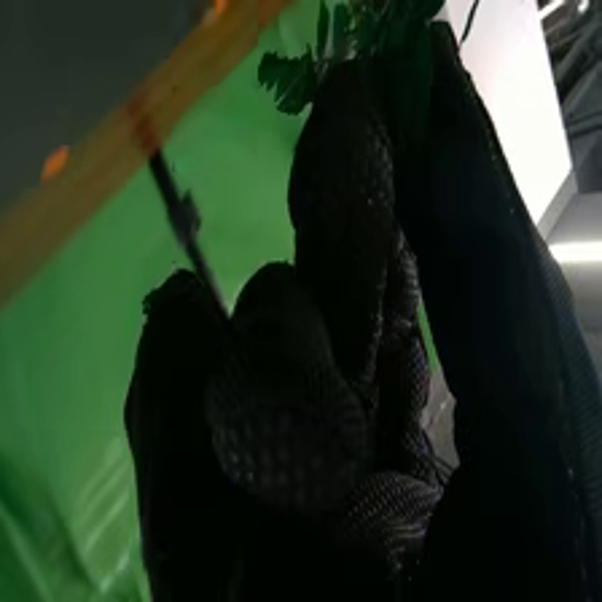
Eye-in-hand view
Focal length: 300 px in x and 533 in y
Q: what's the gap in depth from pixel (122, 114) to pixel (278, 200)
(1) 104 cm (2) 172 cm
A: (1) 104 cm
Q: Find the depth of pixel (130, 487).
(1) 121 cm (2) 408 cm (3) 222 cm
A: (1) 121 cm
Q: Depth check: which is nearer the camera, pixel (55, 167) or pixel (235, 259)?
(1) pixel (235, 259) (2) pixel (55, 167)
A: (2) pixel (55, 167)
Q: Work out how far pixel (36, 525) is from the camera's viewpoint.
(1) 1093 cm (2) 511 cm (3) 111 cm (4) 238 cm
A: (3) 111 cm
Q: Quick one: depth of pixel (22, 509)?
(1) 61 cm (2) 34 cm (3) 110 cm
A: (3) 110 cm
